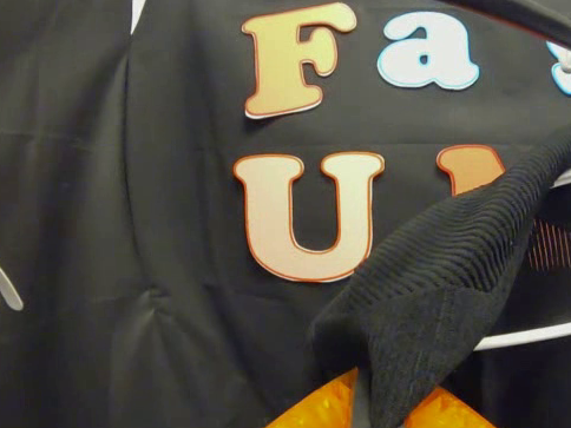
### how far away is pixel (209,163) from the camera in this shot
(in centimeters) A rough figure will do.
roughly 91 cm

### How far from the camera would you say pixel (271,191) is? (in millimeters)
roughly 819 mm

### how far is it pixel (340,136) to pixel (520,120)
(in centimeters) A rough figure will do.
roughly 41 cm

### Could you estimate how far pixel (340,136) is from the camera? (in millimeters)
roughly 783 mm

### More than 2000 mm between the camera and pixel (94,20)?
nope

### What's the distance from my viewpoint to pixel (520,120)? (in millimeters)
roughly 684 mm

